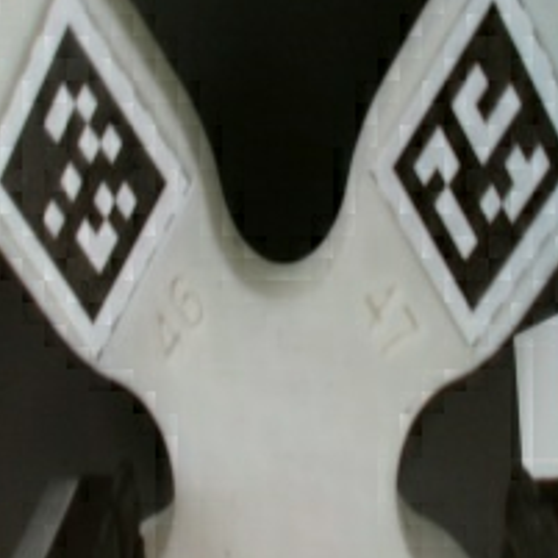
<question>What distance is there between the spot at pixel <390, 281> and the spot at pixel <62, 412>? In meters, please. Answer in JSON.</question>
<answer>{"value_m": 0.089}</answer>
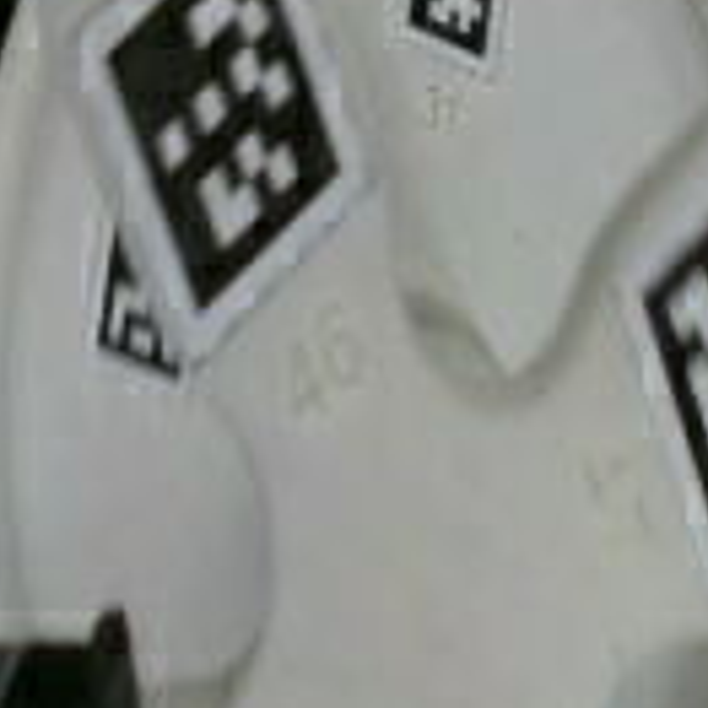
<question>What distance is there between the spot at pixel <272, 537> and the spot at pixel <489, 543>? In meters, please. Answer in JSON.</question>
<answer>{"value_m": 0.026}</answer>
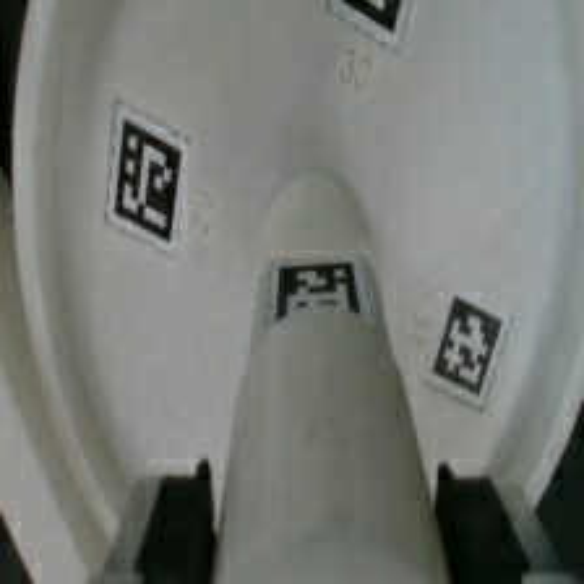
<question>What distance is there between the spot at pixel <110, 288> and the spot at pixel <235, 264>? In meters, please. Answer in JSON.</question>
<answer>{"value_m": 0.048}</answer>
